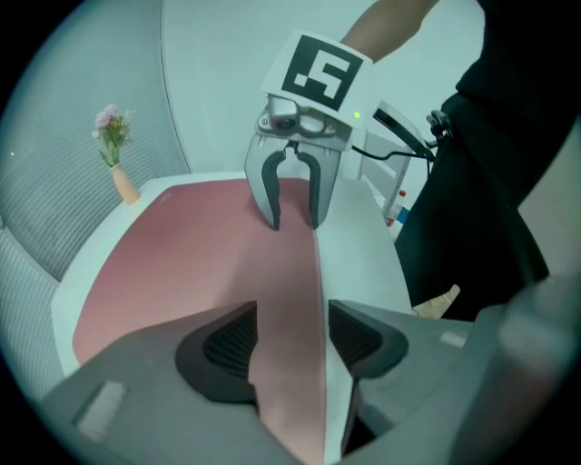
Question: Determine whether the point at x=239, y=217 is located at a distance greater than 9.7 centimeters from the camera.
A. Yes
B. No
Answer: A

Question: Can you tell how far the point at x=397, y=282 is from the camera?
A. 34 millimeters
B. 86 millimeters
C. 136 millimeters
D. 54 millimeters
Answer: C

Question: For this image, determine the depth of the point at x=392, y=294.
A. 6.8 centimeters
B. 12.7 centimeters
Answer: B

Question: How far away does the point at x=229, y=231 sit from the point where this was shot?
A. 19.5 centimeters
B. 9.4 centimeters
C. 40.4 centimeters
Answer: A

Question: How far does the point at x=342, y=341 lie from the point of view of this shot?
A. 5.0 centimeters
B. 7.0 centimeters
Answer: B

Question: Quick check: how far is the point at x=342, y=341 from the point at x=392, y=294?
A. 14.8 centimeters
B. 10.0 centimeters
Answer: B

